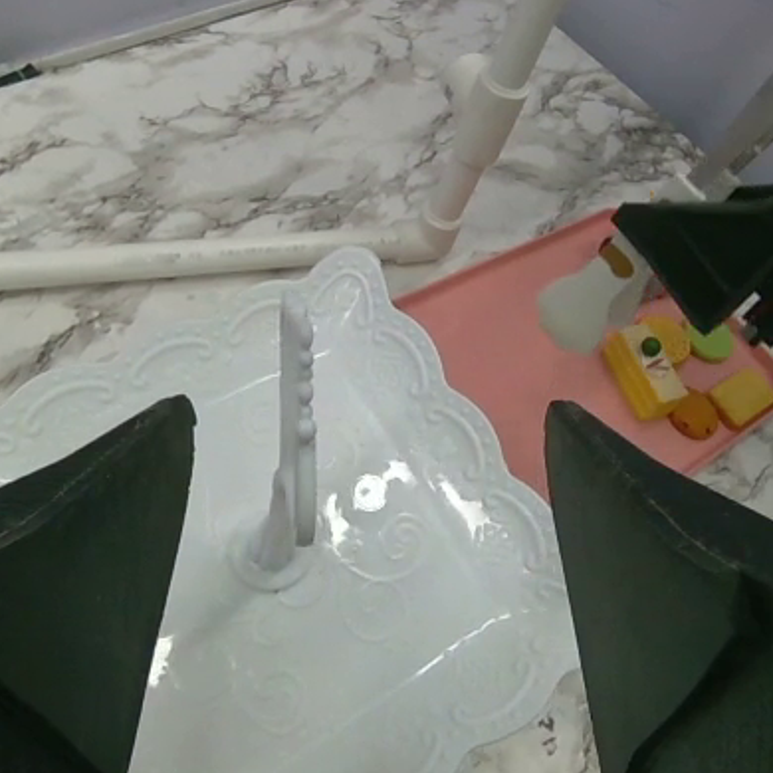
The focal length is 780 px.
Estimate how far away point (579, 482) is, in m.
0.121
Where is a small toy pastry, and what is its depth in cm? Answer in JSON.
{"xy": [742, 397], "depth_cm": 60.4}
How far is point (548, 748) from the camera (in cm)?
44.2
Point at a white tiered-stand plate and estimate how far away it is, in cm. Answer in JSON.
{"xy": [421, 641], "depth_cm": 20.8}
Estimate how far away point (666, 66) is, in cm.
81.7
